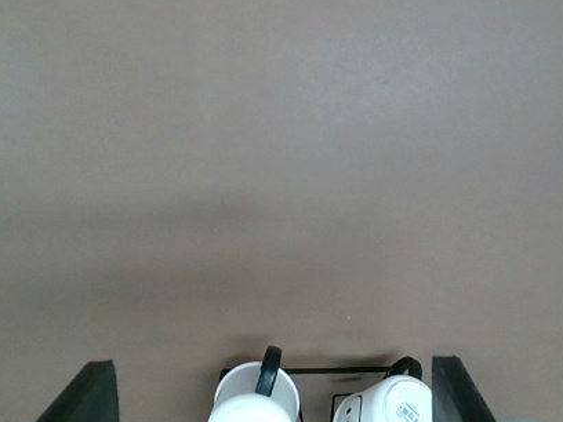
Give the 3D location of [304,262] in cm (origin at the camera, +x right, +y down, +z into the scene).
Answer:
(2.8, 6.2, 65.5)

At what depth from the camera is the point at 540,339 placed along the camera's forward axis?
0.661m

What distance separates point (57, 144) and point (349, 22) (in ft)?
1.226

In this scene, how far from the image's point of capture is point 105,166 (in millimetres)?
644

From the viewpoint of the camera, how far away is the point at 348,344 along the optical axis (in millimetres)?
670

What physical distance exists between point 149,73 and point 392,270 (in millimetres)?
374

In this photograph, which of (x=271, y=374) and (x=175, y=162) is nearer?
(x=271, y=374)

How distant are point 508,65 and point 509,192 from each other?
0.153 m

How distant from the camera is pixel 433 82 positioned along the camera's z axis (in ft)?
2.019

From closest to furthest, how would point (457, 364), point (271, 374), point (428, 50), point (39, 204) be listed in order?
point (457, 364) → point (271, 374) → point (428, 50) → point (39, 204)

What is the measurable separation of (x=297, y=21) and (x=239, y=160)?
17.7 centimetres

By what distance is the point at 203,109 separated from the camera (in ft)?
2.065

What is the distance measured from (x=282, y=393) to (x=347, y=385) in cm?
15.0

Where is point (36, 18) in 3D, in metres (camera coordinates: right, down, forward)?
(-0.284, -0.224, 0.618)

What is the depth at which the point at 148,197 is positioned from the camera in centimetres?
64.8

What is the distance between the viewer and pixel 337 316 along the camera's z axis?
26.16 inches

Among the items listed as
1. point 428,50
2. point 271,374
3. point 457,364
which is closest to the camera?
point 457,364

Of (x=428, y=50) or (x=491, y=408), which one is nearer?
(x=428, y=50)

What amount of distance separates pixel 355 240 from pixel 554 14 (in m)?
0.359

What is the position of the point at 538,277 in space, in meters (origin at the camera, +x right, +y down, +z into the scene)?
(0.319, 0.083, 0.649)

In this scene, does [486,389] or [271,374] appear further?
[486,389]

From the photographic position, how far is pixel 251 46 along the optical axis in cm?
61.6

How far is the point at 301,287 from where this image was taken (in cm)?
66.0
